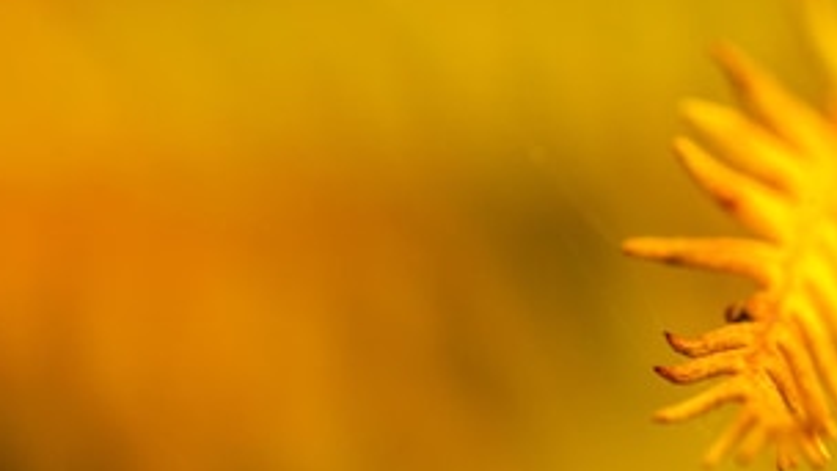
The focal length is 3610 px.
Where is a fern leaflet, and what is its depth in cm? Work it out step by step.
Pixel: (786, 279)
Endpoints: (742, 53), (802, 461)
Size in pixels = sqrt((802 - 742)^2 + (461 - 53)^2) = 412 px
Physical size ≈ 3.2 cm
Depth = focal length * physical size / size in pixels = 3610 * 3.2 / 412 = 28.0 cm
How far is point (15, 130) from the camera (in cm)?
28.1
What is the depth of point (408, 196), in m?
0.286
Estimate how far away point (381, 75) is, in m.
0.287
